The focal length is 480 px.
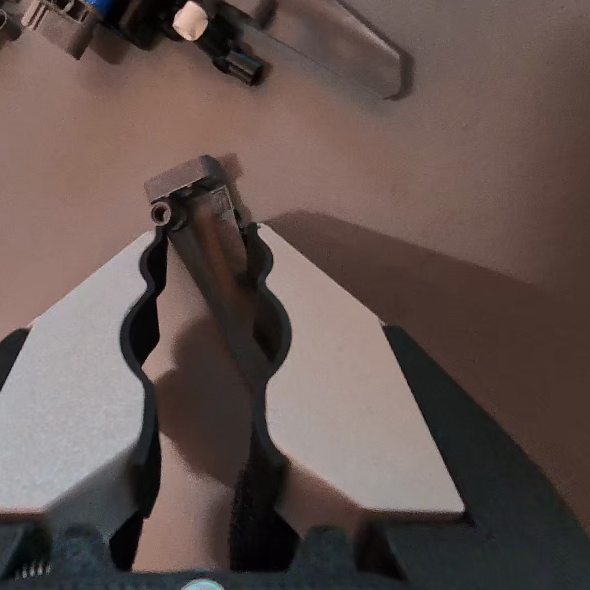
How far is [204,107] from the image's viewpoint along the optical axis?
15.4cm

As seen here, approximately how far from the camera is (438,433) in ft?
0.259

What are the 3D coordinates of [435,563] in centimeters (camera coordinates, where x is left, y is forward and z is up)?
(-1.6, 6.2, -3.2)

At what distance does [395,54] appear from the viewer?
0.145 m

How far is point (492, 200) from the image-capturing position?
15.1 cm

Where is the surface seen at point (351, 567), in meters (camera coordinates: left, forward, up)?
(-0.006, 0.060, -0.032)

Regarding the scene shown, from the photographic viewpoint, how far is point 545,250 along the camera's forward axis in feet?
0.496

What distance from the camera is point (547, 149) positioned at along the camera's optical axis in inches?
5.94

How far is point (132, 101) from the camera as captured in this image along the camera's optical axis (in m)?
0.155

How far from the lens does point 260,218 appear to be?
154 millimetres

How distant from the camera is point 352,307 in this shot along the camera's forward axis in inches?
4.07
